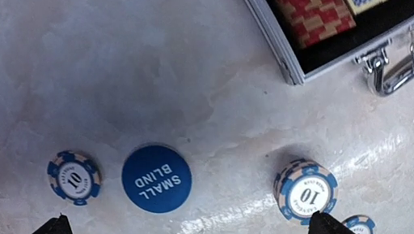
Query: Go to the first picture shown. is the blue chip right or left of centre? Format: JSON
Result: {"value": "left"}
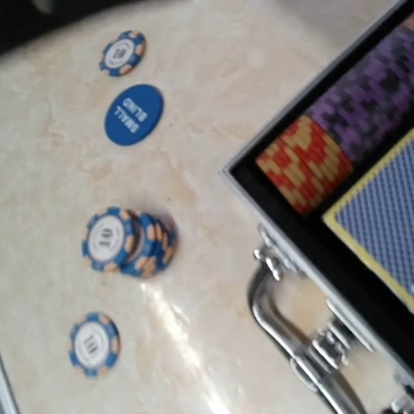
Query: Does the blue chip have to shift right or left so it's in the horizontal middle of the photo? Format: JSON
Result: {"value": "right"}
